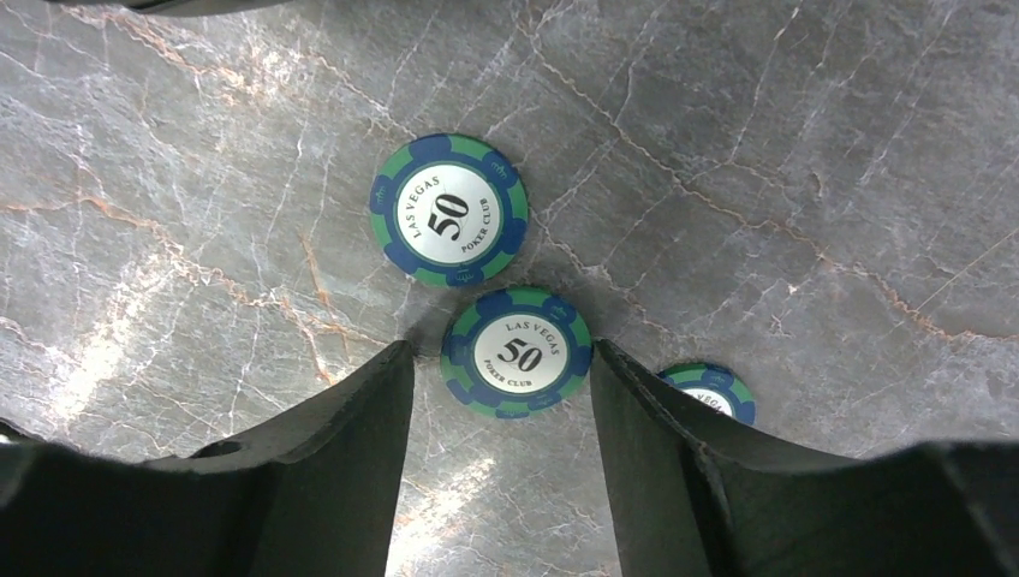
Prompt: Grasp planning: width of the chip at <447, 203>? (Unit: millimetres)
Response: The true width of the chip at <447, 203> is 40 mm.

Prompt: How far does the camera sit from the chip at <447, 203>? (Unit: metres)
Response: The range from the camera to the chip at <447, 203> is 0.130 m.

